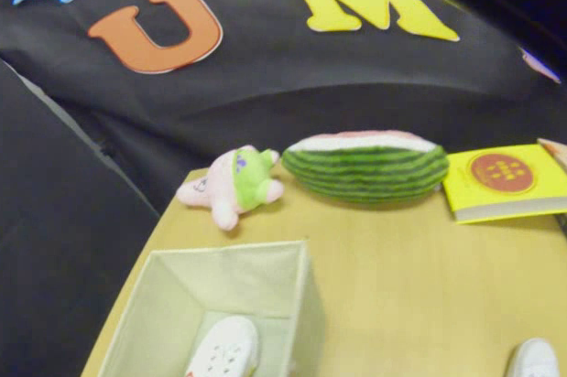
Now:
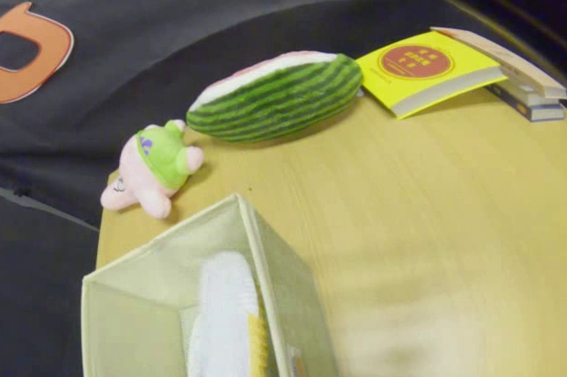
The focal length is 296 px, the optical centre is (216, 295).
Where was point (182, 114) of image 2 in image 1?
[280, 149]
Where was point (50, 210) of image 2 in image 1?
[124, 179]
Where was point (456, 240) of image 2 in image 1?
[449, 339]
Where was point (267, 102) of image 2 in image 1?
[356, 170]
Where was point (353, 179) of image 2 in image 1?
[393, 260]
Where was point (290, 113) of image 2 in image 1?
[370, 187]
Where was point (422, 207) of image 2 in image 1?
[436, 303]
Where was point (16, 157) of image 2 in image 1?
[119, 121]
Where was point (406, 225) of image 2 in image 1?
[415, 313]
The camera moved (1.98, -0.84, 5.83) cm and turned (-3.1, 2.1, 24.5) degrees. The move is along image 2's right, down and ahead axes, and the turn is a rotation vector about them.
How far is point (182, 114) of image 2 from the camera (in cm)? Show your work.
Same point in image 1: (280, 149)
Lens distortion: too large to triangulate
Estimated depth: about 56.5 cm
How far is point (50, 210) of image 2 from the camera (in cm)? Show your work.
Same point in image 1: (124, 179)
Lens distortion: too large to triangulate
Estimated depth: about 81.1 cm
